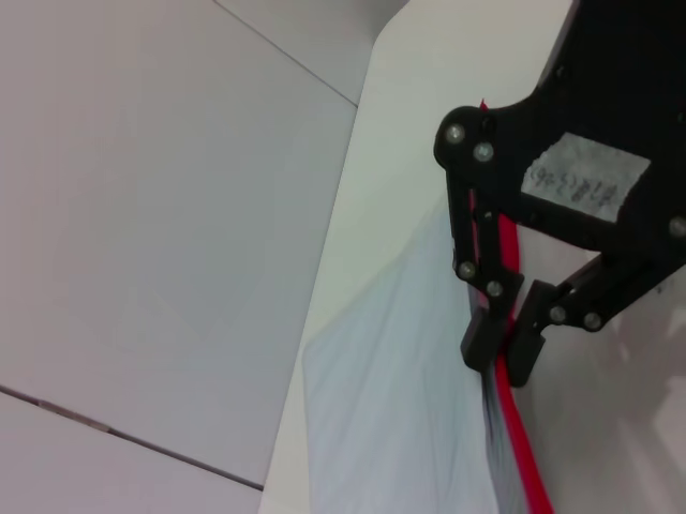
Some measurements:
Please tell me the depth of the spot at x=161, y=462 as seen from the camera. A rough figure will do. I'd estimate 399 millimeters.
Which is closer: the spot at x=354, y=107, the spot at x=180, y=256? The spot at x=180, y=256 is nearer.
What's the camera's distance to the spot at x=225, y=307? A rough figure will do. 456 millimeters from the camera.
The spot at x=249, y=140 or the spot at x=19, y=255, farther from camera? The spot at x=249, y=140, it's more distant.
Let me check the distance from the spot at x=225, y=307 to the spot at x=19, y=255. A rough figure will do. 134 millimeters or so.
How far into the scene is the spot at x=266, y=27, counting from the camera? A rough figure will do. It's roughly 529 millimeters from the lens.
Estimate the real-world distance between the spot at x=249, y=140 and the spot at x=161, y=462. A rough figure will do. They're about 239 millimeters apart.
